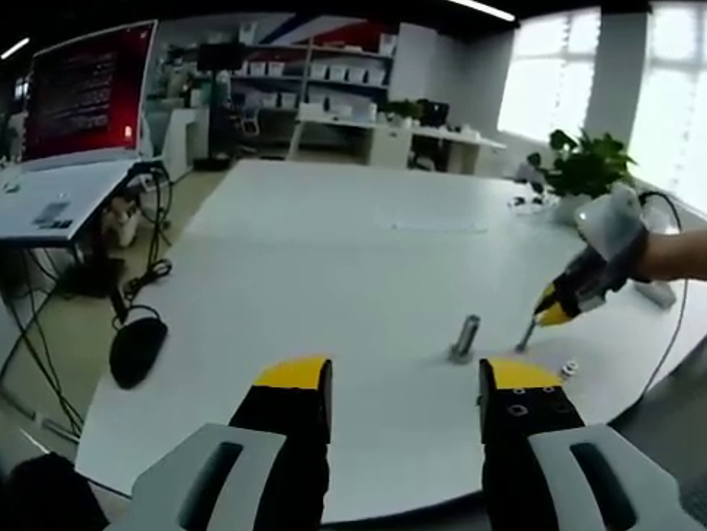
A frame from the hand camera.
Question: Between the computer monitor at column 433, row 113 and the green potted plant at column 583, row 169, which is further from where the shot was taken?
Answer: The computer monitor

